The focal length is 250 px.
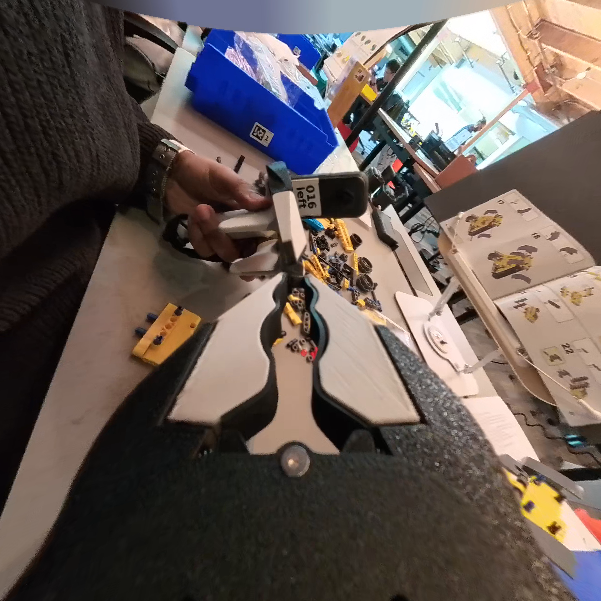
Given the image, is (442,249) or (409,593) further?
(442,249)

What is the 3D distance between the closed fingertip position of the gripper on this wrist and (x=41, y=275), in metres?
0.16

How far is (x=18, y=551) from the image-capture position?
0.12 meters

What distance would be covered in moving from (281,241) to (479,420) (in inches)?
20.53

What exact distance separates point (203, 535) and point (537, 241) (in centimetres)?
52.8

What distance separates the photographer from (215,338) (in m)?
0.09

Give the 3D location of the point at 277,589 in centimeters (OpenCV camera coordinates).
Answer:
(-0.3, 4.3, 3.7)

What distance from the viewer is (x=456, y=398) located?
6.9 centimetres

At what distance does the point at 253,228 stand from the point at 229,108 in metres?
0.43

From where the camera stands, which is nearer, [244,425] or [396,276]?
[244,425]

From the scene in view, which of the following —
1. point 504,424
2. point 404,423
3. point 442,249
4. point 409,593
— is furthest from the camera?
point 504,424

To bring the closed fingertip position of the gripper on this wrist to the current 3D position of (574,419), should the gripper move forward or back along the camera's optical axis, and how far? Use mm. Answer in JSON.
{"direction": "forward", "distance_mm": 147}

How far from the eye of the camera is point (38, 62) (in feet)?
0.33

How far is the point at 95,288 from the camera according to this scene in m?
0.21

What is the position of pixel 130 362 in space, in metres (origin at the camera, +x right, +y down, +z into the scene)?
(-0.132, 0.048, 0.195)

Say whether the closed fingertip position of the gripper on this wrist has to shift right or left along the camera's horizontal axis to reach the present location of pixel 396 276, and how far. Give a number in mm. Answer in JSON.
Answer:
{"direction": "right", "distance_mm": 231}

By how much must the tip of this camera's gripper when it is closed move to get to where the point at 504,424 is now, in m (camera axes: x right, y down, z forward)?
(0.409, 0.263, 0.353)

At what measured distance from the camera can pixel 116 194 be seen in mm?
210

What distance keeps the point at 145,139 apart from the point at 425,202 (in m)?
0.51

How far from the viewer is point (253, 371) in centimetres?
7.6

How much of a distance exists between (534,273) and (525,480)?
0.934 feet

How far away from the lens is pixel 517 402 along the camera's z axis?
2.66m

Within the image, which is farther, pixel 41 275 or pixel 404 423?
pixel 41 275

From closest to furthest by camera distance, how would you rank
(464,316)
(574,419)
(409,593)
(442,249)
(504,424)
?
(409,593)
(574,419)
(442,249)
(504,424)
(464,316)

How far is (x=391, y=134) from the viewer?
2.69 m

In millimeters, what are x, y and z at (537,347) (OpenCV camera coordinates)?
(311, 62, 331)

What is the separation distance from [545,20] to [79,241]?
8.51 meters
